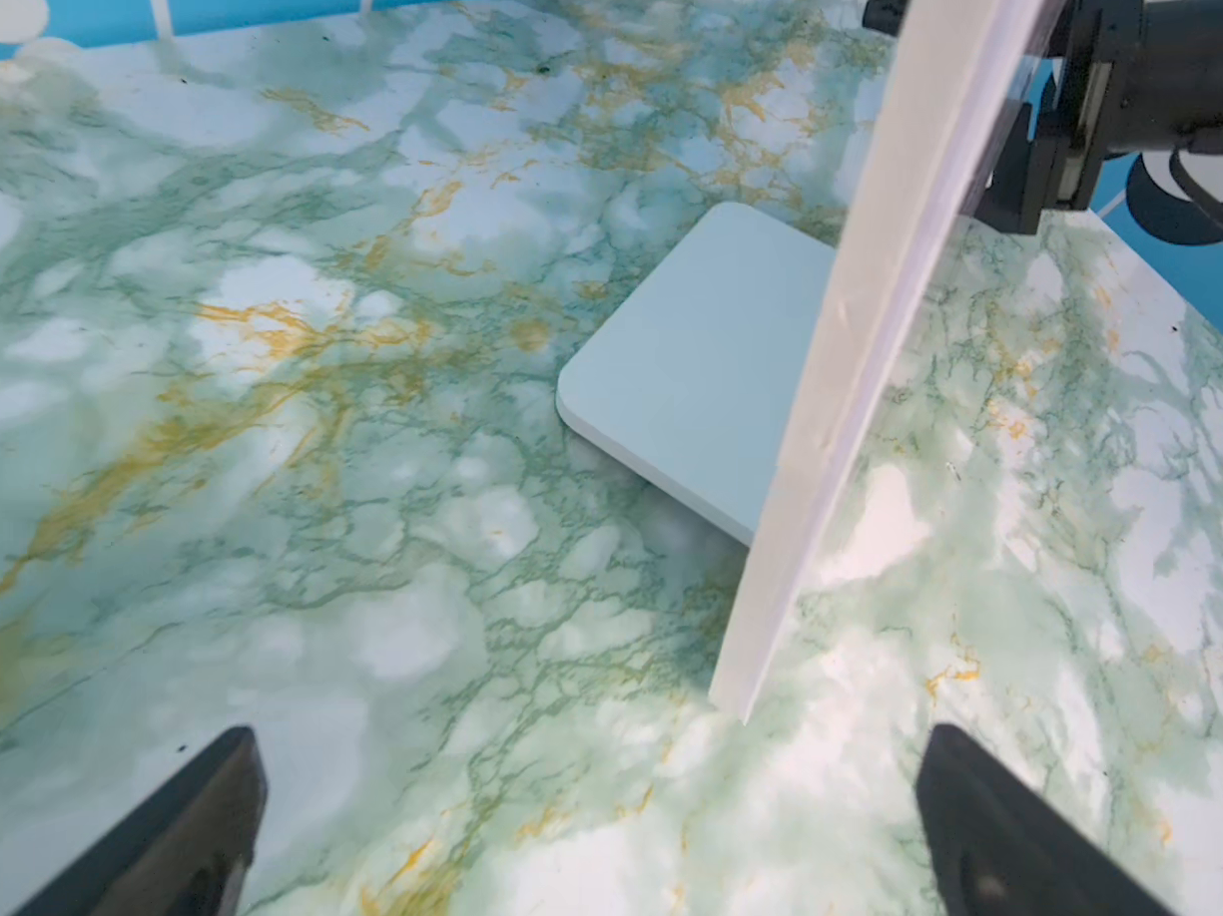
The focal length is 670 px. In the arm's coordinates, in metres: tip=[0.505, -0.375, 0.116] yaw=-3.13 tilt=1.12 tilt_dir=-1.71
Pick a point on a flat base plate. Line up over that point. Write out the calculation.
Flat base plate: at (688, 370)
Spot straight below the gripper: (461, 822)
Gap right in the image ≈ 0.070 m
Gap up in the image ≈ 0.137 m
Image right, in the arm's axes = (cos(yaw), sin(yaw)) = (cos(-3.13), sin(-3.13)) = (-1.000, -0.012)
Image up, in the arm's axes = (-sin(yaw), cos(yaw)) = (0.012, -1.000)
Move = gap right × image right + gap up × image up = 0.070 × (-1.000, -0.012) + 0.137 × (0.012, -1.000) = (-0.068, -0.138) m
Goal = tip + move = (0.505, -0.375) + (-0.068, -0.138) = (0.437, -0.513) m
Distance to move = √((-0.068)² + (-0.138)²) = 0.154 m
Lined up before the move (within 0.02 m)? 0.154 ≥ 0.02, so no
